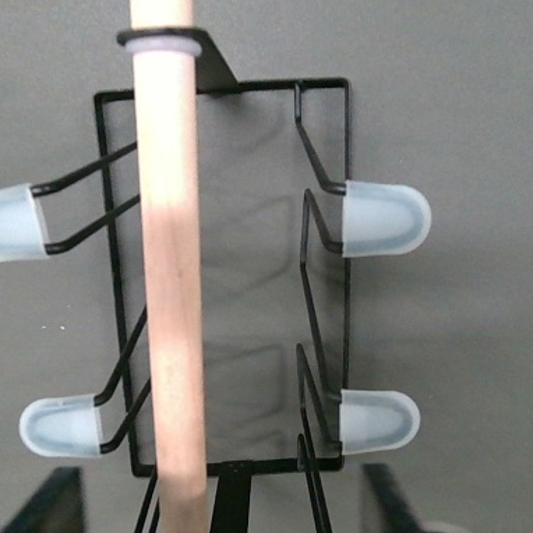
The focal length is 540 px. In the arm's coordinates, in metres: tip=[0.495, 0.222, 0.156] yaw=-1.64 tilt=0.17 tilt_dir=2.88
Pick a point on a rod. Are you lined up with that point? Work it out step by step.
Rod: at (169, 240)
Spot straight below the gripper: (224, 506)
Offset right in the image ≈ -0.008 m
Offset up in the image ≈ 0.084 m
Image right, in the arm's axes = (cos(yaw), sin(yaw)) = (cos(-1.64), sin(-1.64)) = (-0.069, -0.998)
Image up, in the arm's axes = (-sin(yaw), cos(yaw)) = (0.998, -0.069)
Move = offset right × image right + offset up × image up = -0.008 × (-0.069, -0.998) + 0.084 × (0.998, -0.069) = (0.084, 0.002) m
Target = tip + move = (0.495, 0.222) + (0.084, 0.002) = (0.579, 0.224) m
Distance to move = √(0.084² + 0.002²) = 0.084 m
Lined up (within 0.02 m)? 0.084 ≥ 0.02, so no
